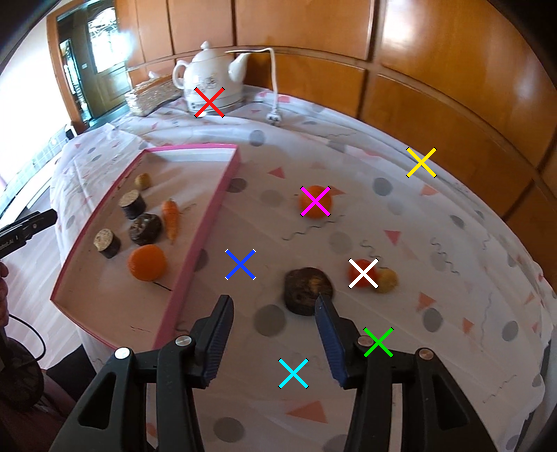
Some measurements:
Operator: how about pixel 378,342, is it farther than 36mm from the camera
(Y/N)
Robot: Y.
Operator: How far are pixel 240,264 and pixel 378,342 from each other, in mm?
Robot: 171mm.
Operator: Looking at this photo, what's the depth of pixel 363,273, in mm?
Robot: 201mm.
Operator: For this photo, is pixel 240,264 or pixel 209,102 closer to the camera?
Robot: Pixel 240,264.
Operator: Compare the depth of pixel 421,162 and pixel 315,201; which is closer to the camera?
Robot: Pixel 315,201.
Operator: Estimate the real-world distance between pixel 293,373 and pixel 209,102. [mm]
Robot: 539mm.
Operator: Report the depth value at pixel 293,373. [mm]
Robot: 163mm.
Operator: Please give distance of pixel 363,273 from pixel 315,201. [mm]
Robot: 94mm.
